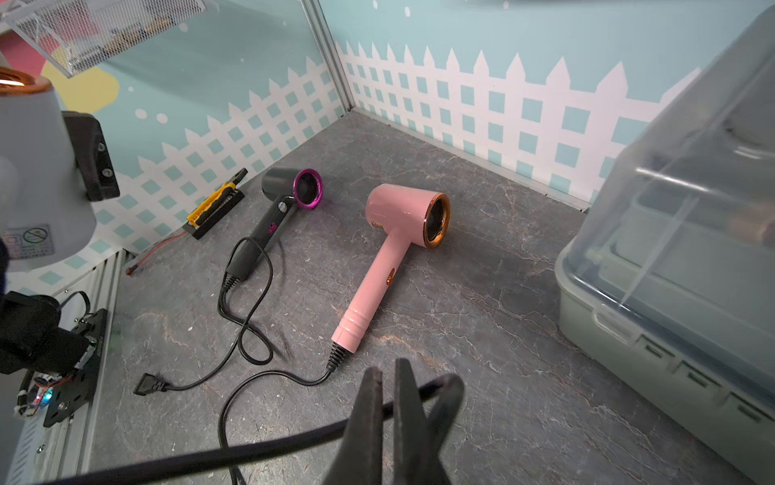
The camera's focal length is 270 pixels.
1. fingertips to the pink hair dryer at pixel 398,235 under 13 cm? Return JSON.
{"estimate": false}
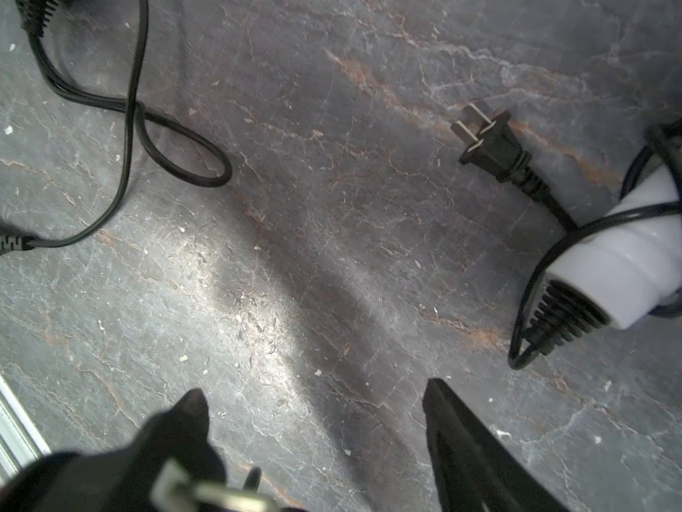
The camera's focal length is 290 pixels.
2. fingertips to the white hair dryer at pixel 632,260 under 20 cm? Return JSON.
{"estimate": true}
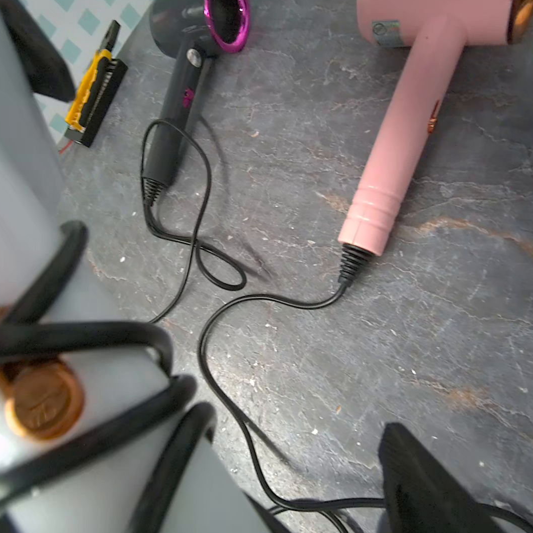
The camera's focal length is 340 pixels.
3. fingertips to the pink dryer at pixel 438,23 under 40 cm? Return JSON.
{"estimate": true}
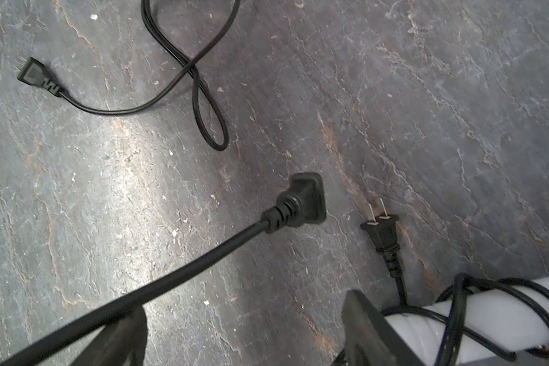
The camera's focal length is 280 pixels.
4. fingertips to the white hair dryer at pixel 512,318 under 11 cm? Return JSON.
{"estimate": false}
